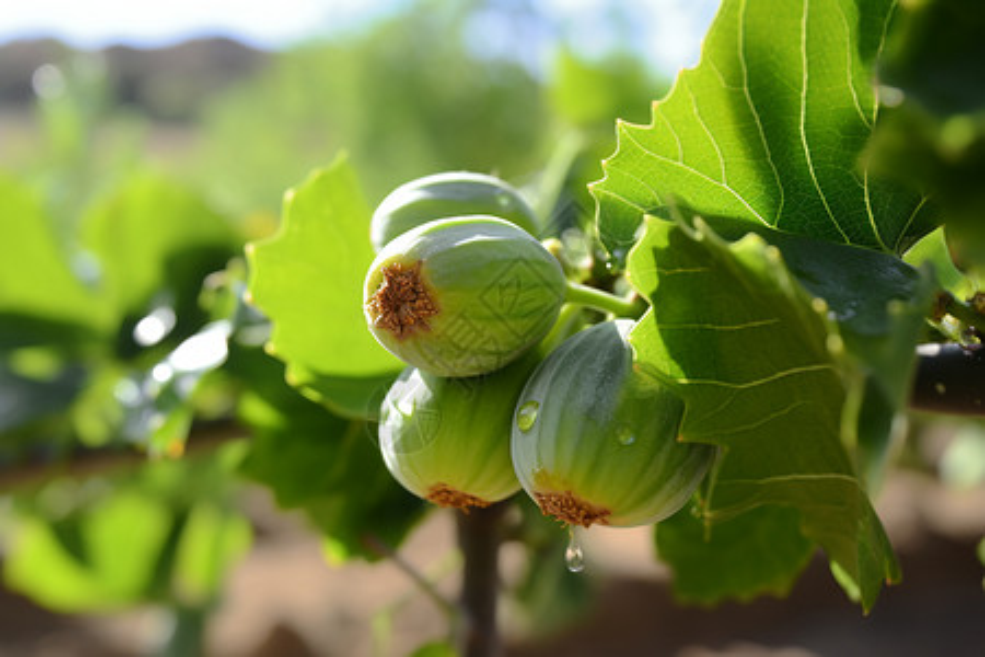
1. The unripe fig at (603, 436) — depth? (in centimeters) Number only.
29.4
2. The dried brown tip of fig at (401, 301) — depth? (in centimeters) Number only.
29.3
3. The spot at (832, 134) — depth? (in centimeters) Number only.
29.9
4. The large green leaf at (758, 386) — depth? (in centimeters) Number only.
29.1
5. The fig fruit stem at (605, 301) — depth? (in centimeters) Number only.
32.1
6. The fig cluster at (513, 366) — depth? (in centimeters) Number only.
31.6
